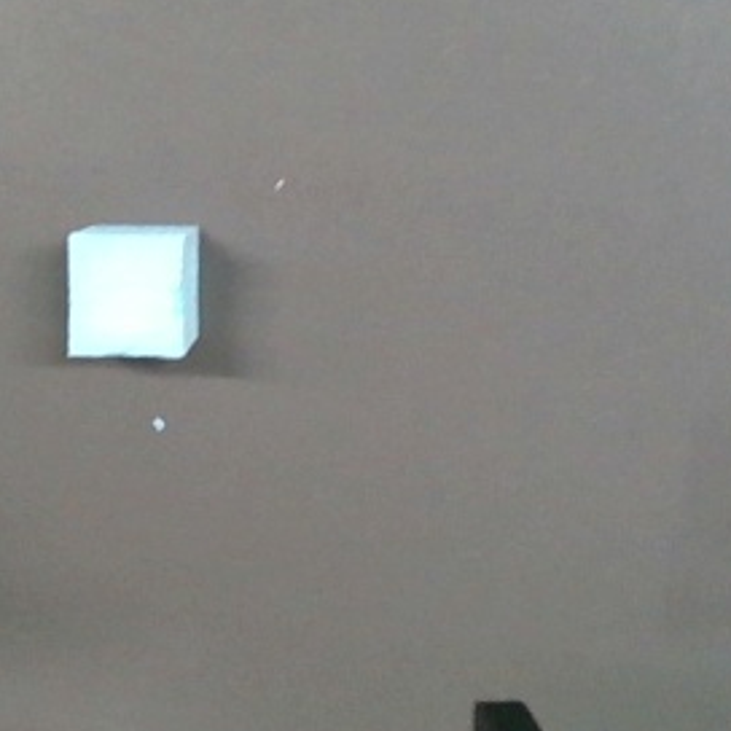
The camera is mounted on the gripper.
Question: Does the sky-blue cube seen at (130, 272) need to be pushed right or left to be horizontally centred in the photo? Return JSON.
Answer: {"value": "right"}

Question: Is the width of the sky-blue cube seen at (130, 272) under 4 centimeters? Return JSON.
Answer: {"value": false}

